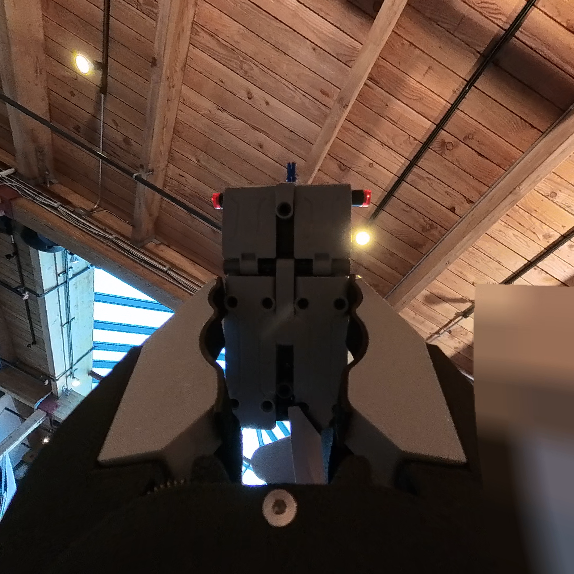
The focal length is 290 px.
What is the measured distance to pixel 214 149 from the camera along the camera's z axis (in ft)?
8.528

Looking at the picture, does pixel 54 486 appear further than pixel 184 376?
No

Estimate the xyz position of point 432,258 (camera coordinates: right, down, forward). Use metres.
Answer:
(1.185, -0.212, 2.389)

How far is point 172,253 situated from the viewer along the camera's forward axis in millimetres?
3274

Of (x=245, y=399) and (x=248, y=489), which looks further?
(x=245, y=399)

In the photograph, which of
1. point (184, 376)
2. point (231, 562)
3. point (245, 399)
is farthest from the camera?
point (245, 399)

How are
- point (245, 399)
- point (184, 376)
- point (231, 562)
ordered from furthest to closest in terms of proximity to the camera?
1. point (245, 399)
2. point (184, 376)
3. point (231, 562)

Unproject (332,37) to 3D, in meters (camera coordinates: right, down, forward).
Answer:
(0.292, -1.590, 1.993)

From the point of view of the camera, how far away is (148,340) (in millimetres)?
93

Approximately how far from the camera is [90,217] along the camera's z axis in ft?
10.272

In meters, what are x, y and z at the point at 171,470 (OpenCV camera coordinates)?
(-0.026, 0.041, 0.062)

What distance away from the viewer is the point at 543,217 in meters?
2.137

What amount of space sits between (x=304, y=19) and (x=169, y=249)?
2.324m

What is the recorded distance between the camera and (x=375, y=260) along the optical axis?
8.813ft

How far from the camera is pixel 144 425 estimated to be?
0.066 m

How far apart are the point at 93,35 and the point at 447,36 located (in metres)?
2.572

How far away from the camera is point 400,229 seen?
2.480 meters

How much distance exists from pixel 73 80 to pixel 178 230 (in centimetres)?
145.7

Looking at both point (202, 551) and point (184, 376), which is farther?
point (184, 376)

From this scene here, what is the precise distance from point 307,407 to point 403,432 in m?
0.077

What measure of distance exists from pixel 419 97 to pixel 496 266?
1.433 meters

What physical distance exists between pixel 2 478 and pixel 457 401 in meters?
1.545

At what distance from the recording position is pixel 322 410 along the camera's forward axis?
0.134 m
